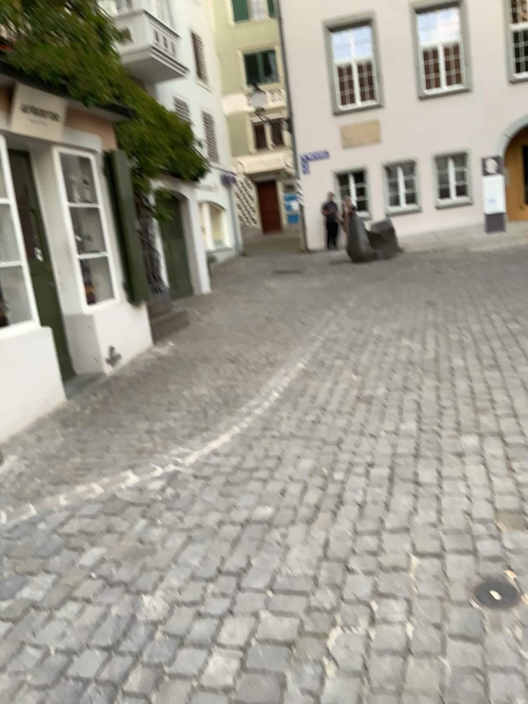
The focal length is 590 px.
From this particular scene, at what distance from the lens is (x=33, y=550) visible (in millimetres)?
2846

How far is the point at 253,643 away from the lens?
6.75 ft

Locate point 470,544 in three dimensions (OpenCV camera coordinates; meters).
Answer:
(0.86, 0.81, 2.45)

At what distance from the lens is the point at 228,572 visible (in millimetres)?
2482

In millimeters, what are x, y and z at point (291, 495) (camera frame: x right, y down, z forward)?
(139, 763, 3086)

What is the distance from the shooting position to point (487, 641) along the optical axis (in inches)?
76.9

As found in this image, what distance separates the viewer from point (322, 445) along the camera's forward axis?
3689mm

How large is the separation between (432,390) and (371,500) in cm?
176

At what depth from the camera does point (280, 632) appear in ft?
6.86

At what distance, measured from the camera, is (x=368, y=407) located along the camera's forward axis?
4.27 metres

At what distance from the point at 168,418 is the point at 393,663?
2.97 m

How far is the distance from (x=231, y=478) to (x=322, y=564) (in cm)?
104

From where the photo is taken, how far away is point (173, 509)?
3.10 metres

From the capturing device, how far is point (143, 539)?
2.82 m

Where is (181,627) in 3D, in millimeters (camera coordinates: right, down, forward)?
(-310, 1029, 2180)

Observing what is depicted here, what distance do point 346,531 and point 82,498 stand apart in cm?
156

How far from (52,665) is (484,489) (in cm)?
206
